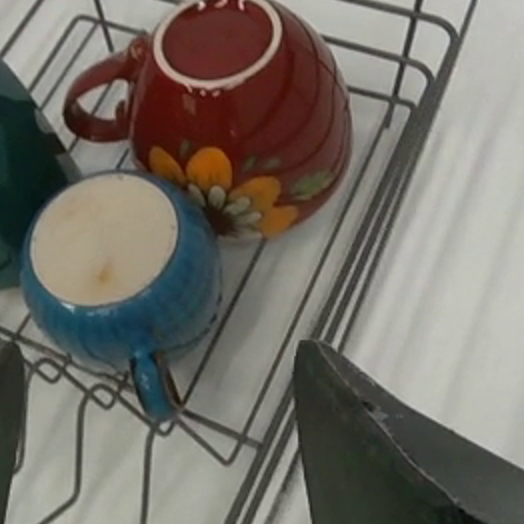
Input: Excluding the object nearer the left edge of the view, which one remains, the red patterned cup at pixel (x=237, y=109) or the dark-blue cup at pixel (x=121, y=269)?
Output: the red patterned cup
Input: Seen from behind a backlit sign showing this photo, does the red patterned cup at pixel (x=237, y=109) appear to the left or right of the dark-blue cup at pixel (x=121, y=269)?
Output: left
